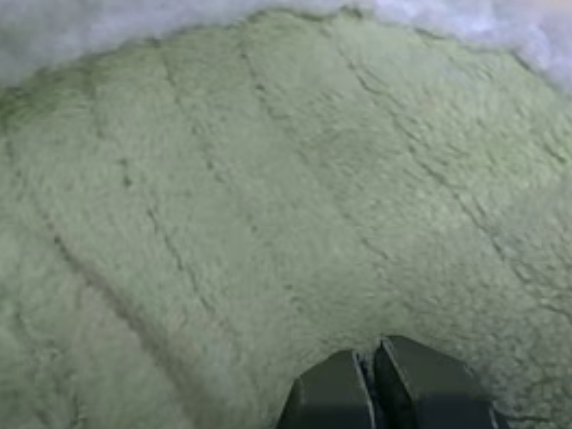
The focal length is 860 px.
Is point (449, 136) less than 5cm away from where the picture was taken? Yes or no?
no

What distance is point (27, 92) from the camera at in centimetres? Tell me briefly.
From where the picture was taken, point (27, 92) is about 11.6cm away.

If you stretched a string from point (386, 207) straight to point (196, 157), how long would it be in centimetres? Tell me briefly.
Point (196, 157) lies at a distance from point (386, 207) of about 2.6cm.

Checking: how far is point (386, 207) from my camera right now in centimetres? Tell me briefly.
The estimated depth of point (386, 207) from the camera is 11.2cm.

depth of point (68, 142)
Answer in centimetres. Tell me briefly.
Point (68, 142) is at a depth of 11.2cm.

Tell me the distance from the viewpoint to point (327, 236). Answer in centimetres. Tell me briefly.
Relative to the camera, point (327, 236) sits at a depth of 10.8cm.

What's the depth to point (196, 157) in centimetres? Tell me briefly.
Point (196, 157) appears at a camera distance of 11.5cm.

Check whether the distance from the camera to point (166, 177) is below 20cm. Yes or no?
yes

